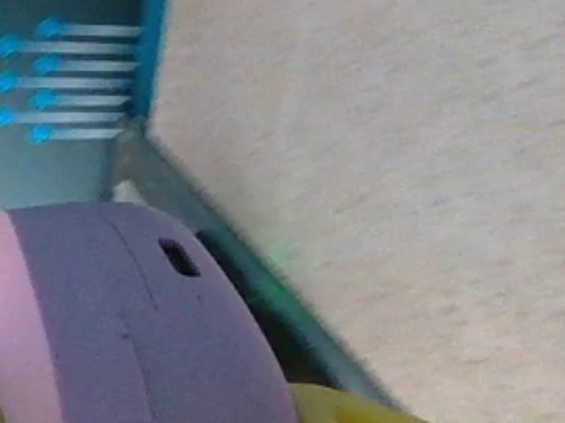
> is the case at pixel <130, 415> closer than 7 inches to the camera
yes
> ok so the surface at <151, 201> and the surface at <501, 109>, which one is further away from the camera in this shot
the surface at <151, 201>
> distance from the surface at <501, 109> to the case at pixel <130, 415>?
14 inches
> What's the extra depth of the surface at <380, 307> beyond the surface at <511, 301>?
3 inches
> In this picture, how far from the camera is the surface at <192, 34>?
26 inches
> What's the length of the vector from the surface at <192, 34> to the surface at <511, 301>?
15 inches
